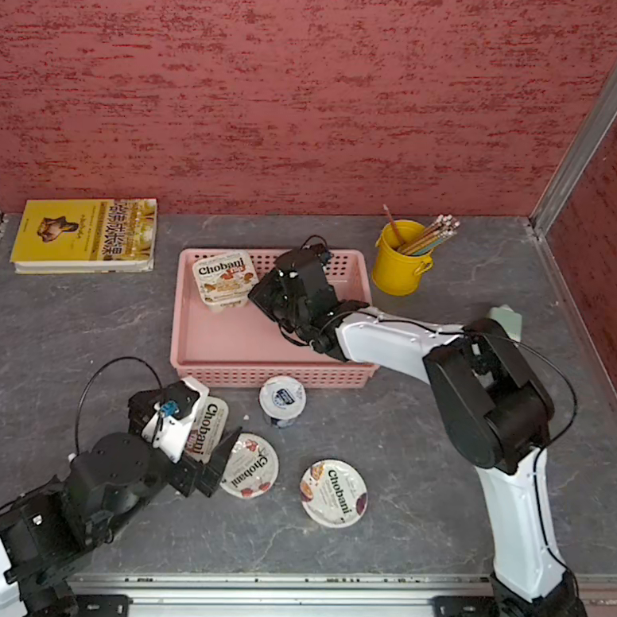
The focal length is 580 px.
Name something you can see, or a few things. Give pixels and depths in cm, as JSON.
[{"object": "small Dairy Farmers yogurt cup", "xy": [282, 397], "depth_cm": 90.5}, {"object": "bundle of coloured pencils", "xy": [442, 228], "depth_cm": 99.2}, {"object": "yellow metal pencil cup", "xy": [397, 272], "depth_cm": 106.1}, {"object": "Chobani passion fruit yogurt tub", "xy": [334, 492], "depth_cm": 81.6}, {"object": "yellow book", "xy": [51, 236], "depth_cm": 115.0}]
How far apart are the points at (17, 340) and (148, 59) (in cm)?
54.8
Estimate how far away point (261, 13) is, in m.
0.913
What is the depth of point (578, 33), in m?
0.953
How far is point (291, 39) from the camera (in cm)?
95.8
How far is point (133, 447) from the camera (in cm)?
57.1
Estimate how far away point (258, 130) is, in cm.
109.8
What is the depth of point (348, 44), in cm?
95.9
